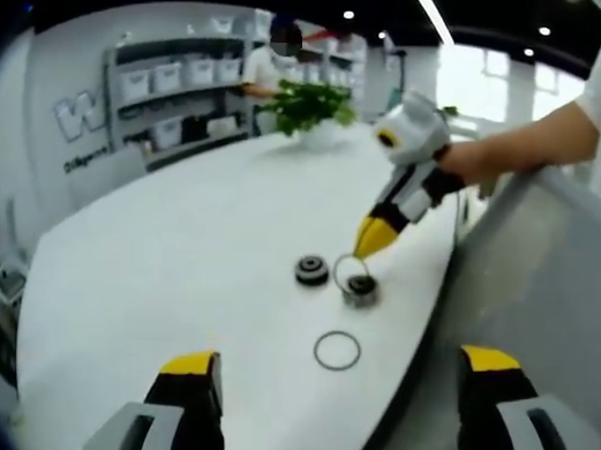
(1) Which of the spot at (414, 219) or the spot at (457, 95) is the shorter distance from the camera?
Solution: The spot at (414, 219)
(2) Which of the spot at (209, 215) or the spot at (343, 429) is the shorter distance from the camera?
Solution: The spot at (343, 429)
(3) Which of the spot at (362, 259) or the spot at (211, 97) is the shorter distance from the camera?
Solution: The spot at (362, 259)
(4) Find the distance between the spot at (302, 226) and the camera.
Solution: 421 mm
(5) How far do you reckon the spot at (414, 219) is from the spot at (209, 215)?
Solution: 409 mm
